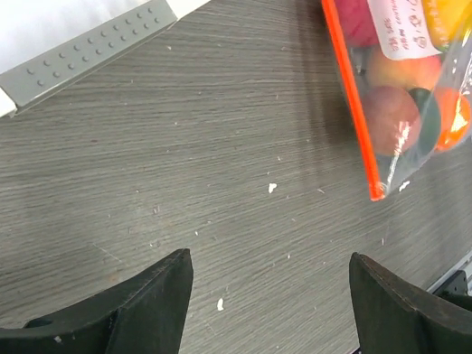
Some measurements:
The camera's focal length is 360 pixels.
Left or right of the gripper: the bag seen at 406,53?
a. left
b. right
b

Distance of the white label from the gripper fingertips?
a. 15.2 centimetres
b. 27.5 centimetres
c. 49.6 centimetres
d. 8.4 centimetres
b

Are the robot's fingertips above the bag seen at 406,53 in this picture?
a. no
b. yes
a

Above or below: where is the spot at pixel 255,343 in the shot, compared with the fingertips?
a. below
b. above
a

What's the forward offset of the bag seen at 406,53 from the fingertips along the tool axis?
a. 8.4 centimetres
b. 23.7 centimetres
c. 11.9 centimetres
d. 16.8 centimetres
b

